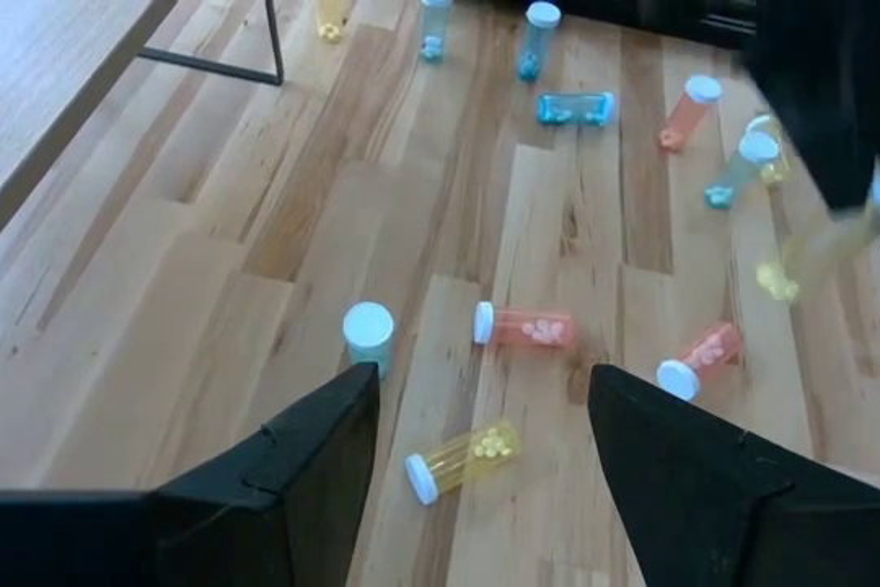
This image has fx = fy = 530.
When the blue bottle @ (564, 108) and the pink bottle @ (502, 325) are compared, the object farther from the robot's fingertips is the blue bottle.
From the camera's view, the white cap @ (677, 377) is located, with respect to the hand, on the right.
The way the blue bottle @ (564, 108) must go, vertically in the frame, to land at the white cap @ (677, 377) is down.
